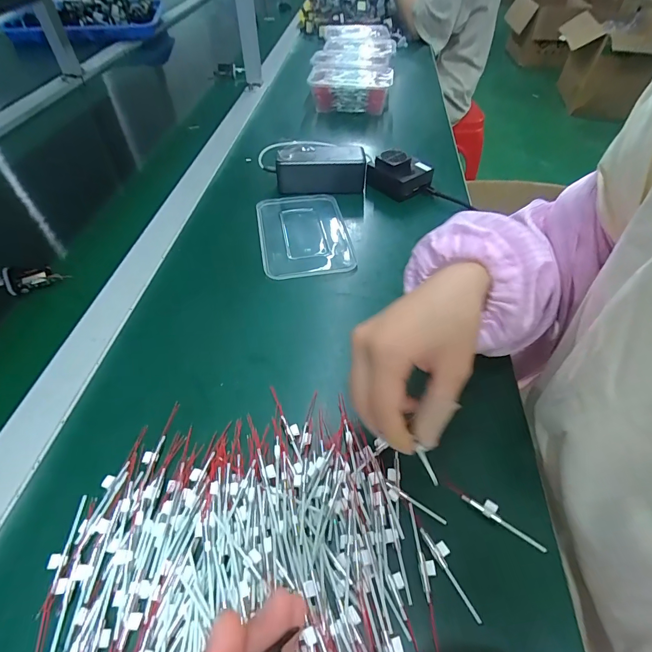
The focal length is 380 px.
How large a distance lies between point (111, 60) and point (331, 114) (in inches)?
32.72

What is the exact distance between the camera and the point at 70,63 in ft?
2.87

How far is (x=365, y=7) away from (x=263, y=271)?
1126 mm

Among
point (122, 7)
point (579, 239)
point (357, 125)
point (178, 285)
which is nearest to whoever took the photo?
point (579, 239)

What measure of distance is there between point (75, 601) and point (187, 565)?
0.07 m

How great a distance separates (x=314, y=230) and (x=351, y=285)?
11.0cm

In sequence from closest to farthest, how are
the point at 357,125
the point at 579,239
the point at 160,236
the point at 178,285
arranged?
the point at 579,239 → the point at 178,285 → the point at 160,236 → the point at 357,125

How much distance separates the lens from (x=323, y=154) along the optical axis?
1.785ft

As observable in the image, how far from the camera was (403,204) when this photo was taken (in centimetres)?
55.0

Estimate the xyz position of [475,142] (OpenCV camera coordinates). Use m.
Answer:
(0.557, -0.686, 1.401)

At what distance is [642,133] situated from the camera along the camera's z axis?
8.93 inches

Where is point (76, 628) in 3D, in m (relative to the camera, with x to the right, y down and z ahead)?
(-0.154, 0.186, 0.231)

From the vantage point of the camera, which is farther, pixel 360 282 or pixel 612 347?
pixel 360 282

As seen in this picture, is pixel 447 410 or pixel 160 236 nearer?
pixel 447 410

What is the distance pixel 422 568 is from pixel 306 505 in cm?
8.8

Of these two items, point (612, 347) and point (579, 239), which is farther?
point (579, 239)

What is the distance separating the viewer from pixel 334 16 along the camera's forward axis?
3.765 feet

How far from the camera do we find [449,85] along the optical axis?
124.5 centimetres

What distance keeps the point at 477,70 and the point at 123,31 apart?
1.09 metres

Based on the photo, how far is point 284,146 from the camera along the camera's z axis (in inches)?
21.71

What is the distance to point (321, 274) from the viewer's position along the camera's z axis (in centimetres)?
45.1

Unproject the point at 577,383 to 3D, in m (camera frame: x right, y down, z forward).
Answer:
(0.167, 0.038, 0.249)

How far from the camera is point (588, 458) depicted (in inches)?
9.72
